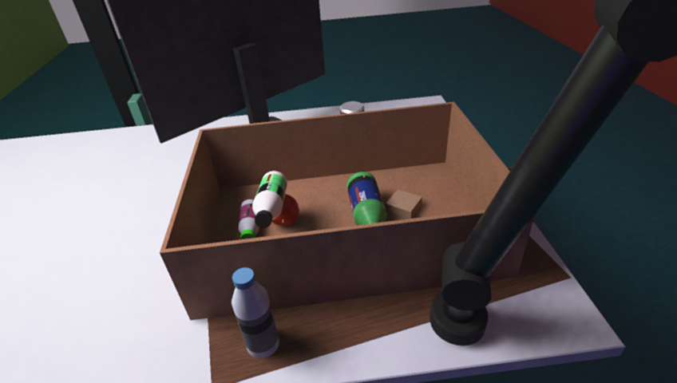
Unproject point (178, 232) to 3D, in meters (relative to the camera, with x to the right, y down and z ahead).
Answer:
(-0.273, 0.070, 0.704)

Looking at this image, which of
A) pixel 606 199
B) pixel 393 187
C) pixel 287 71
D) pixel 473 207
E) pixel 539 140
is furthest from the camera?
pixel 606 199

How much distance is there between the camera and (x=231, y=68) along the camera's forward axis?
1082mm

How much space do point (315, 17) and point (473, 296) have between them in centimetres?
94.1

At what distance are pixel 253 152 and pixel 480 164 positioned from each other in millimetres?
519

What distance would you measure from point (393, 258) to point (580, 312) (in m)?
0.330

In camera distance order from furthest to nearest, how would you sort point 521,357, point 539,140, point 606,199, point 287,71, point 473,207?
point 606,199 → point 287,71 → point 473,207 → point 521,357 → point 539,140

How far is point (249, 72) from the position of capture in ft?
3.588

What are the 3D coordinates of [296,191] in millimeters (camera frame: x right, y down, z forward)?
(-103, -1, 1016)

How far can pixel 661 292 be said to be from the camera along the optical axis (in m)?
1.547

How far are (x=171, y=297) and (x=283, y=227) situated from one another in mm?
263

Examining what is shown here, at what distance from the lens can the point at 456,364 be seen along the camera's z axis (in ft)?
2.094

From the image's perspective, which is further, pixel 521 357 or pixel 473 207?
pixel 473 207

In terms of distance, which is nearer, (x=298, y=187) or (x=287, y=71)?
(x=298, y=187)

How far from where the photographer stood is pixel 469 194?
3.068ft

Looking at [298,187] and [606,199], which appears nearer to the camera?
[298,187]

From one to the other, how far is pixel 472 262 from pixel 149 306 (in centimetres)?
58.0

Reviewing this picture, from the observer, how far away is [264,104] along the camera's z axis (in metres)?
1.172

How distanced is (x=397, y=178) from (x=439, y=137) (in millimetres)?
146

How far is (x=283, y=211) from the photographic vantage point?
2.853 feet

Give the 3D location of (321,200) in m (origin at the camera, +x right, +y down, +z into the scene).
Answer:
(-0.041, 0.022, 0.980)

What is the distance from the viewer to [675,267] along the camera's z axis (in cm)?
163.6

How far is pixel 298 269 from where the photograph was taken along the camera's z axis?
686mm
